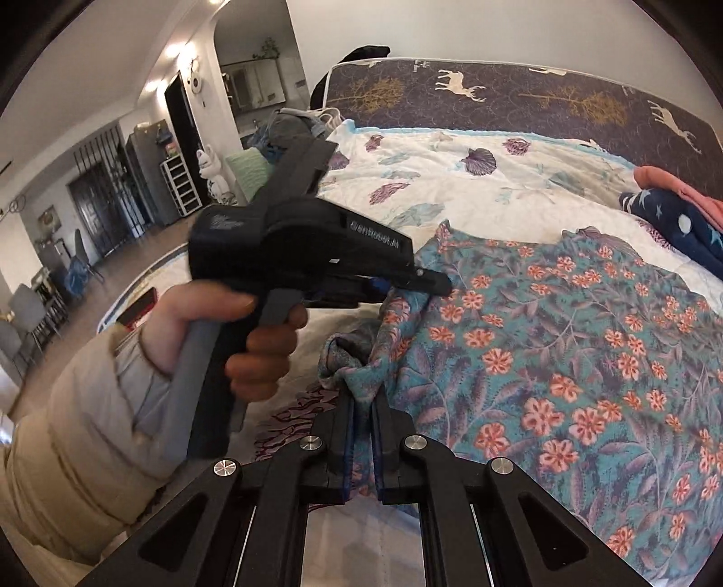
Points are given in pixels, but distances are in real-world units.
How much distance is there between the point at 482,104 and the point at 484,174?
1.465ft

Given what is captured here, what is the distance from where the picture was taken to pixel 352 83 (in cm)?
98.7

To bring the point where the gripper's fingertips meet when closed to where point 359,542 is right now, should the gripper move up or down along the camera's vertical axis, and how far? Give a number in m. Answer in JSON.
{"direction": "down", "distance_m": 0.070}

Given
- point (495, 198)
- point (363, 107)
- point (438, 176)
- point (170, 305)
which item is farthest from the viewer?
point (363, 107)

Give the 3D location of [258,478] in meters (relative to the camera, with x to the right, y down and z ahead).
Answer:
(-0.030, 0.045, 0.065)

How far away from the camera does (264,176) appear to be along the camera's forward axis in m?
0.993

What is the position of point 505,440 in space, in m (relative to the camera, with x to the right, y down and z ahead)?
(0.069, 0.060, 0.115)

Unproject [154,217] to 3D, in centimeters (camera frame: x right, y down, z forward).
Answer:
(-320.2, -153.4, 318.2)

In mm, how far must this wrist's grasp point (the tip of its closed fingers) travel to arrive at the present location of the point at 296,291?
66

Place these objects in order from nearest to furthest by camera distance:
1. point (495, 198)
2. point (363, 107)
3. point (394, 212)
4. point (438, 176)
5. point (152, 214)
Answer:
point (495, 198), point (394, 212), point (438, 176), point (363, 107), point (152, 214)

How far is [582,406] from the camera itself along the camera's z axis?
0.373 ft

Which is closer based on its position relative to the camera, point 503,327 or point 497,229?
point 503,327

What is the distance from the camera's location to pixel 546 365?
0.142 m

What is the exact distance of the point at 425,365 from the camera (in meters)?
0.155

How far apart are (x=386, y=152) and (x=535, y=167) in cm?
51.3

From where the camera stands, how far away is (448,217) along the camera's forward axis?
0.349 meters

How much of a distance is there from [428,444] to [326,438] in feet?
0.105

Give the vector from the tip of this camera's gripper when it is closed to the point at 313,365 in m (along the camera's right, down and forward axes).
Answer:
(-0.038, -0.001, 0.073)

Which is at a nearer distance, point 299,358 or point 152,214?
point 299,358

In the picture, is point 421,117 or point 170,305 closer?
point 170,305

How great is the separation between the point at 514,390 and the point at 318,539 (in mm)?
127

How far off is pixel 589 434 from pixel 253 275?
195 millimetres

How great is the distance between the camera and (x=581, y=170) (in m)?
0.500

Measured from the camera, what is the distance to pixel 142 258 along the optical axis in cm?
259.0

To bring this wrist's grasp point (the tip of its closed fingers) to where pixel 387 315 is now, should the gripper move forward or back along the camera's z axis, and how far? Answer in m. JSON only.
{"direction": "forward", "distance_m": 0.048}

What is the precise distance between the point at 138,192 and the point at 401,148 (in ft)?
14.253

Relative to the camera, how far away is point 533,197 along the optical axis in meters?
0.359
